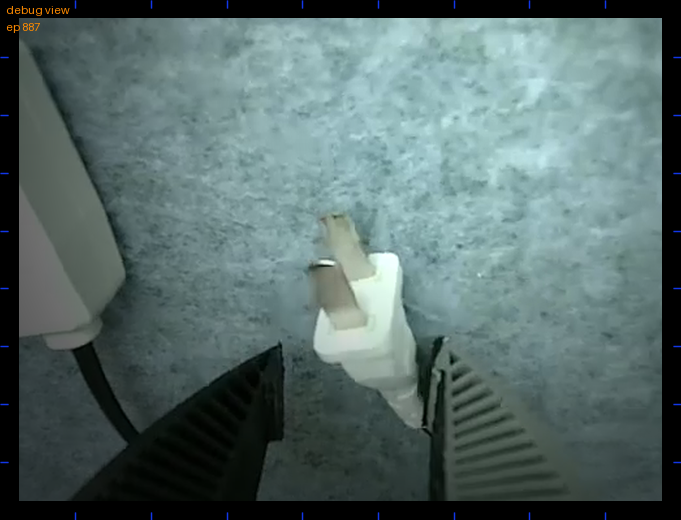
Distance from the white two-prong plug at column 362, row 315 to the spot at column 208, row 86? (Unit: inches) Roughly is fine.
2 inches

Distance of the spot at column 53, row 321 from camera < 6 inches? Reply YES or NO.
YES

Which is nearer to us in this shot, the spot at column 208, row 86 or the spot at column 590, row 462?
the spot at column 208, row 86

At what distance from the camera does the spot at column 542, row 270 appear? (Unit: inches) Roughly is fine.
5 inches

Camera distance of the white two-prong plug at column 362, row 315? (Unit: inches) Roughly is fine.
4 inches

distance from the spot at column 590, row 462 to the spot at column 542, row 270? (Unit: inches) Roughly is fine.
2 inches

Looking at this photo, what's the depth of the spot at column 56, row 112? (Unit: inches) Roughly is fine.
4 inches

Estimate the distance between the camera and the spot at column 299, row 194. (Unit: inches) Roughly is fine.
4 inches

